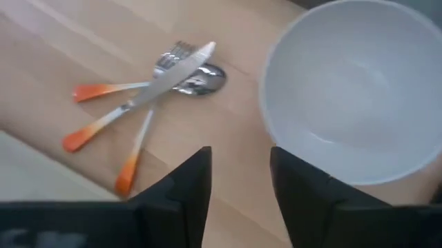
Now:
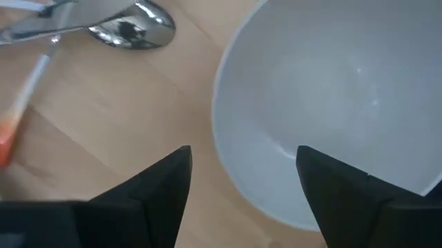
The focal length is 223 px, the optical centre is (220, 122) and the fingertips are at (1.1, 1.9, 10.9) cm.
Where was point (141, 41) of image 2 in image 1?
[203, 89]
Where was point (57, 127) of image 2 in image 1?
[159, 159]
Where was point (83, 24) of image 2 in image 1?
[170, 86]
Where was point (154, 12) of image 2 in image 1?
[210, 69]
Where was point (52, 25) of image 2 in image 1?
[152, 93]
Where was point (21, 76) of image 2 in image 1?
[137, 129]
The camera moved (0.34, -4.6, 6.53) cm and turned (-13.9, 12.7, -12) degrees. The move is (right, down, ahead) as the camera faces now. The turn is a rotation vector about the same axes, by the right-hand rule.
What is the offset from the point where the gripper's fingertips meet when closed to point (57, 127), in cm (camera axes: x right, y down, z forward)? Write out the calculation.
Match in image 1: (159, 159)
Lens distortion: small
With the camera's turn undone = (159, 159) rotated by (13.9, -12.7, 12) degrees = (101, 85)
Parallax in x = 101 - 57 = 44 px
Pixels from centre = 101 - 220 = -119 px
Depth = (focal length · move right - pixels from centre · move ahead) / parallax = (223 · 0.34 - (-119) · 6.53) / 44 = (75.82 - (-777.07)) / 44 = 852.89 / 44 = 19.4 cm
Right of the camera = (x - centre x) · depth / focal length = (57 - 220) · 19.4 / 223 = -14.2 cm
Down from the camera = (y - centre y) · depth / focal length = (127 - 122) · 19.4 / 223 = 0.4 cm
From the fingertips = (right, down, depth) - fingertips = (-14.2, 0.4, 19.4) - (1.1, 1.9, 10.9) = (-15.3, -1.5, 8.5) cm
Would closing now pinch that exact spot? no
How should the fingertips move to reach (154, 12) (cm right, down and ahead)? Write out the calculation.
Match in image 1: (210, 69)
Lens distortion: small
With the camera's turn undone = (210, 69) rotated by (13.9, -12.7, 12) degrees = (175, -2)
Parallax in x = 175 - 154 = 21 px
Pixels from centre = 175 - 220 = -45 px
Depth = (focal length · move right - pixels from centre · move ahead) / parallax = (223 · 0.34 - (-45) · 6.53) / 21 = (75.82 - (-293.85)) / 21 = 369.67 / 21 = 17.6 cm
Right of the camera = (x - centre x) · depth / focal length = (154 - 220) · 17.6 / 223 = -5.2 cm
Down from the camera = (y - centre y) · depth / focal length = (12 - 122) · 17.6 / 223 = -8.7 cm
From the fingertips = (right, down, depth) - fingertips = (-5.2, -8.7, 17.6) - (1.1, 1.9, 10.9) = (-6.3, -10.6, 6.7) cm
Would closing now pinch that exact spot? no
